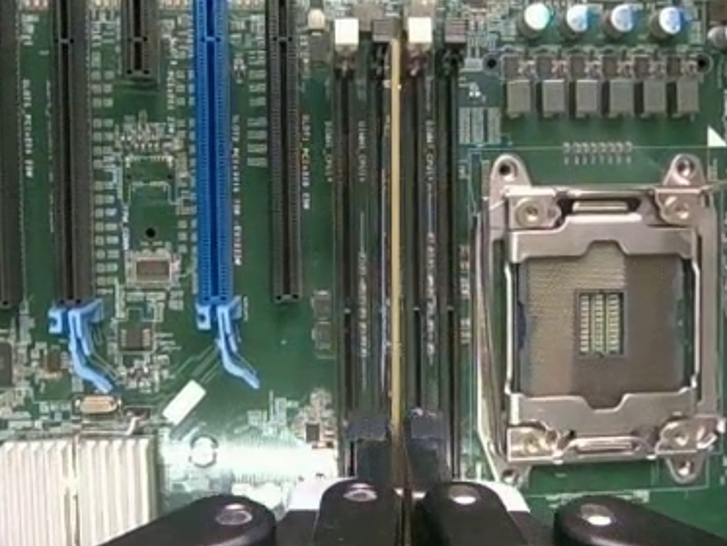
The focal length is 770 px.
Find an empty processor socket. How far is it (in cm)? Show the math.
Position in the image: (597, 316)
Opposite edges: (597, 186), (597, 461)
Size in the image = 461 - 186 = 275 px
Real size: about 8.4 cm
Depth = focal length * real size / size in the image = 770 * 8.4 / 275 = 23.5 cm
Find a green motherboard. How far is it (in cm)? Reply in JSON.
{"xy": [162, 190], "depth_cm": 22.7}
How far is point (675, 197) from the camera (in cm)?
23.2
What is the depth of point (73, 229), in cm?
21.9
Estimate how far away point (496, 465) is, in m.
0.23
